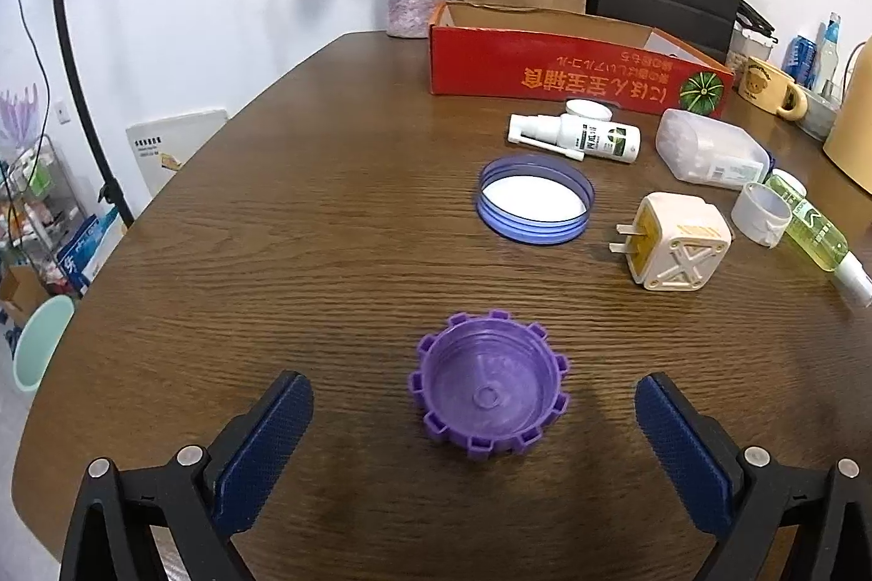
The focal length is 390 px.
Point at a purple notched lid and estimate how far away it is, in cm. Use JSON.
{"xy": [484, 385], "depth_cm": 13.5}
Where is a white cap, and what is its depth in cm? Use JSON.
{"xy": [577, 105], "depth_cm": 30.6}
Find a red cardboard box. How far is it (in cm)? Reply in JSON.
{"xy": [484, 49], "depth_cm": 30.9}
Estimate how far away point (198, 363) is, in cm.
13.7
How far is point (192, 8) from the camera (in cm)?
52.9
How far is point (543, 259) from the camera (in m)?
0.19
